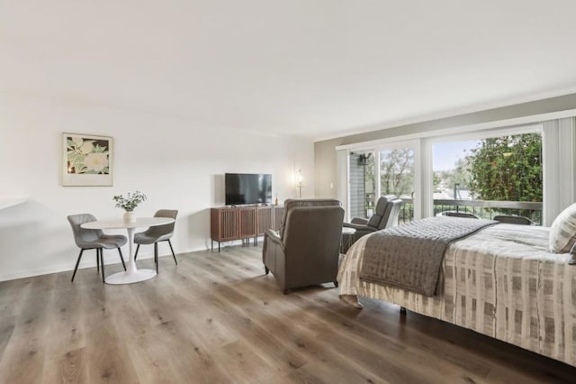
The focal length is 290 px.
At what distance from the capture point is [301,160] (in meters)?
6.89

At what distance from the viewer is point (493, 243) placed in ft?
7.18

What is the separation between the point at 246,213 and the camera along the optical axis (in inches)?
211

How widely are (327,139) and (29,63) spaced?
528cm

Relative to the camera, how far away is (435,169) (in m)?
4.99

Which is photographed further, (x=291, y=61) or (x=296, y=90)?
(x=296, y=90)

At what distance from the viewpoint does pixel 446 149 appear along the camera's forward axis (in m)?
4.88

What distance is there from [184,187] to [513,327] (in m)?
4.72

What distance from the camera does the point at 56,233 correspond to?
398 cm

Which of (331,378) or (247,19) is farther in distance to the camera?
(247,19)

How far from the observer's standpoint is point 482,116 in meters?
4.36

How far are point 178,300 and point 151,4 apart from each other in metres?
2.57

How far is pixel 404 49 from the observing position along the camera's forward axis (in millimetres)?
2535

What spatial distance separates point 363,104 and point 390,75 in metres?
1.07

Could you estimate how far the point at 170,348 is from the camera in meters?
2.06

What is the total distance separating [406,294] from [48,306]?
3.35 m

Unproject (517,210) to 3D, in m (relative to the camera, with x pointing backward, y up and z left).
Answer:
(-4.18, -0.27, -3.36)

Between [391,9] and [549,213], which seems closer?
[391,9]

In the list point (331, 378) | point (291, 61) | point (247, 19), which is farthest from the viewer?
point (291, 61)

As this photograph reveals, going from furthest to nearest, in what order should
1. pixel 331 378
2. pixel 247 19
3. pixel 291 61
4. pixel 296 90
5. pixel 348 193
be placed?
pixel 348 193, pixel 296 90, pixel 291 61, pixel 247 19, pixel 331 378

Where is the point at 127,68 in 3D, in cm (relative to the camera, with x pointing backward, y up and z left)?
(-291, 125, 163)

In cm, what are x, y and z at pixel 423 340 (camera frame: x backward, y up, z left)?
(-214, -111, -101)

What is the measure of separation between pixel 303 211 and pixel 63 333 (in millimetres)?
2245
